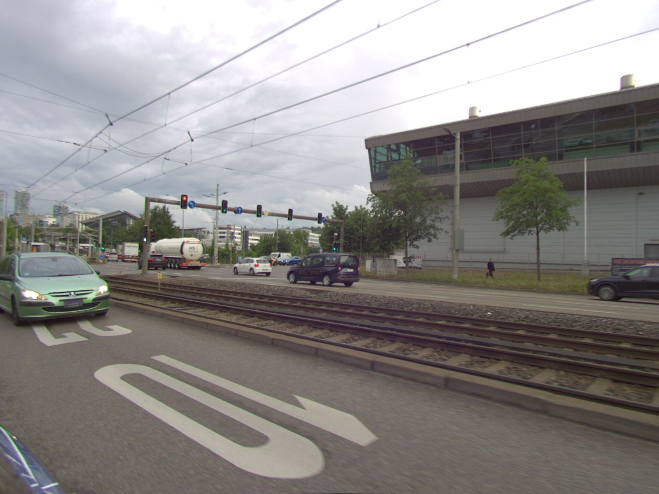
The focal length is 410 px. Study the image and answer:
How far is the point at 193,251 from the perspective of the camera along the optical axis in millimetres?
43230

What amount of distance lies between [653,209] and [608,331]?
36.8m

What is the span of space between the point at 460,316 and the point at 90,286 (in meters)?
9.47

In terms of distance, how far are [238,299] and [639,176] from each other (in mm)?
37925

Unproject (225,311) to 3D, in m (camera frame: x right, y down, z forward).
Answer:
(-3.02, 1.82, 12.02)

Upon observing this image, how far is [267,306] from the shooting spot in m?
13.3

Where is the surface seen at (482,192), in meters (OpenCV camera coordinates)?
(16.80, -5.90, 44.74)

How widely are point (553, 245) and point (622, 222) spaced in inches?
245

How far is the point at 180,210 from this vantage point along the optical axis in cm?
3043

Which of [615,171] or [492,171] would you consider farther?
[492,171]

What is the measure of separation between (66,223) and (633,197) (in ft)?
264

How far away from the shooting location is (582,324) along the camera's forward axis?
907 centimetres

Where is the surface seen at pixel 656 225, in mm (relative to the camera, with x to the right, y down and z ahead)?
(29589, -1865, 36275)

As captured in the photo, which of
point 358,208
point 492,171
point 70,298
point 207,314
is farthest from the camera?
point 358,208

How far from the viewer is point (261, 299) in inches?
637

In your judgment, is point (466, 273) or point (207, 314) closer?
point (207, 314)

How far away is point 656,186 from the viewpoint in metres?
36.4

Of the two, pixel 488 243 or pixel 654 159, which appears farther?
pixel 488 243

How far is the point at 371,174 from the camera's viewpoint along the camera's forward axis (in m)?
51.3

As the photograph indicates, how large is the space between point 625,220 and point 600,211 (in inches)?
85.6

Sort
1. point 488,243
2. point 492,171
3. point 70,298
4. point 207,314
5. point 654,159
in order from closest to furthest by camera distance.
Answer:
point 70,298, point 207,314, point 654,159, point 492,171, point 488,243

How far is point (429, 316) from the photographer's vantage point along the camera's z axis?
10849mm

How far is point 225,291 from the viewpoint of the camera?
1945 cm
